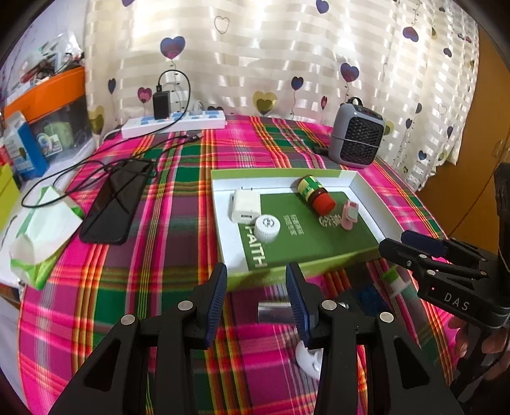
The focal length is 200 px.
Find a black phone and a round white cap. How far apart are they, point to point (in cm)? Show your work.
Black phone: pixel (116, 201), depth: about 21.6 cm
Round white cap: pixel (267, 225), depth: about 20.7 cm
Gap across the image: about 20.0 cm
Depth gap = 21.6 - 20.7 = 0.9 cm
Straight-line distance = sqrt(gap across the image^2 + depth gap^2) = sqrt(20.0^2 + 0.9^2) = 20.0 cm
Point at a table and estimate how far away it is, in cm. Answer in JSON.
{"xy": [159, 223], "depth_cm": 21.4}
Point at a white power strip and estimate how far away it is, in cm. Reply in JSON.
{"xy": [200, 123], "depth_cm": 39.9}
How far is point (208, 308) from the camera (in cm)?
7.5
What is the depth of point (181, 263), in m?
0.184
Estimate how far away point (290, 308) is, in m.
0.146
